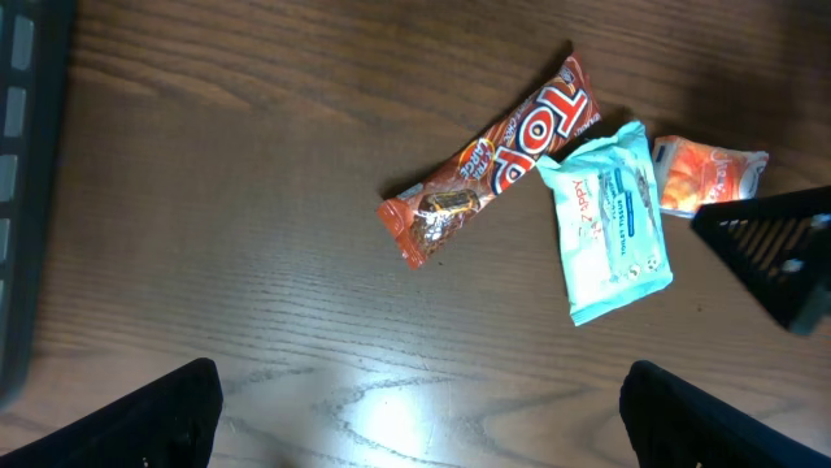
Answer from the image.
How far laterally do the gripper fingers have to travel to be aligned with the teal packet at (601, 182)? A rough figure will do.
Right 12 cm
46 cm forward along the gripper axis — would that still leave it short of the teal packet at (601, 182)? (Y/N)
N
